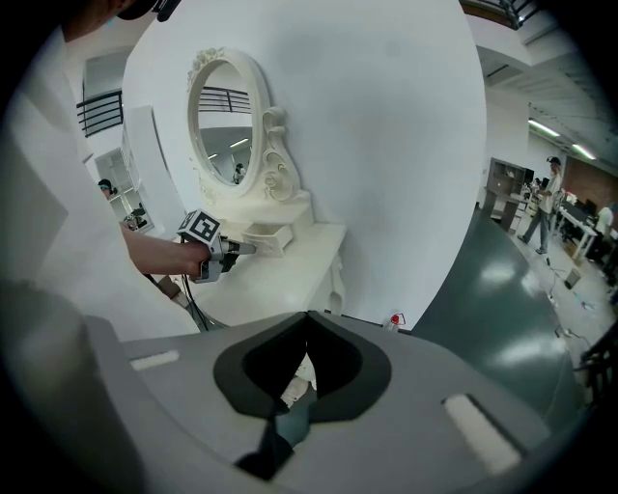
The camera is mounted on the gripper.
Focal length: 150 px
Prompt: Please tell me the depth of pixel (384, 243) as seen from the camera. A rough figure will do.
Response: 0.51 meters.

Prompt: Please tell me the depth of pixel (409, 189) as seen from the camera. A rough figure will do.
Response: 0.37 meters.

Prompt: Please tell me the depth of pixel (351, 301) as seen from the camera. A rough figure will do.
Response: 0.78 meters.

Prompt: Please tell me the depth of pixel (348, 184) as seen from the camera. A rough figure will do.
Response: 0.45 meters.

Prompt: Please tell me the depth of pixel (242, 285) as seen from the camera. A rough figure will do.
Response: 0.37 meters.

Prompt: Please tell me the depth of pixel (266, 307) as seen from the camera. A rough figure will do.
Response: 0.30 meters.

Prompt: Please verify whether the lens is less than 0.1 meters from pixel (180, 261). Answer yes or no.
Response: No.

